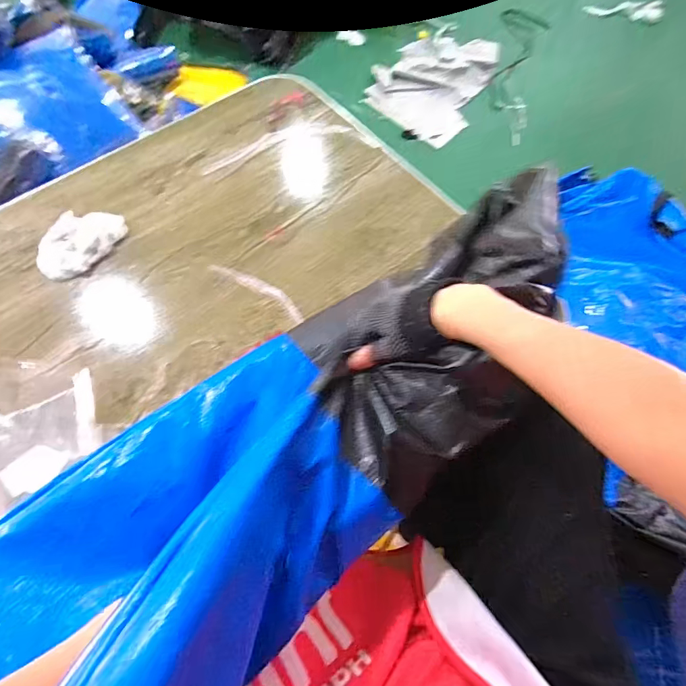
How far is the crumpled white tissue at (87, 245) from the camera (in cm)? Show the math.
Endpoints: (46, 278), (111, 213)
Actual span ~ 11.2 cm
Span in the image = sqrt((111 - 46)**2 + (278 - 213)**2) = 92 px
Focal length ~ 420 px
Distance from the camera = focal length * actual span / span in the image = 420 * 11.2 / 92 = 51.1 cm
